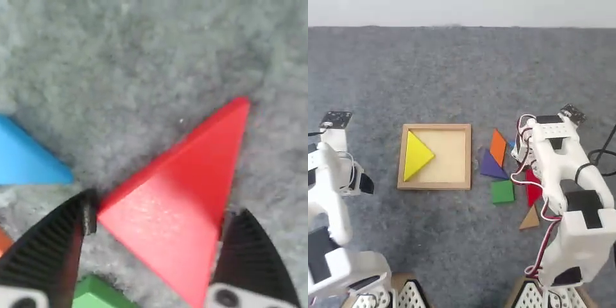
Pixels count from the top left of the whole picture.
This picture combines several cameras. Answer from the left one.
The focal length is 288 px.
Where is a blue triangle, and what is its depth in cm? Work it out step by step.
Location: (4, 157)
Endpoints: (4, 115), (4, 184)
Apparent size = 184 − 115 = 69 px
True size ≈ 2.4 cm
Depth = focal length × true size ÷ apparent size = 288 × 2.4 ÷ 69 = 10.0 cm
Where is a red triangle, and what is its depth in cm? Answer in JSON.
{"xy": [178, 205], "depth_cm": 10.6}
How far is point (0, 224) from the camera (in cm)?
12.1
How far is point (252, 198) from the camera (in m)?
0.11
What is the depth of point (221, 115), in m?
0.09
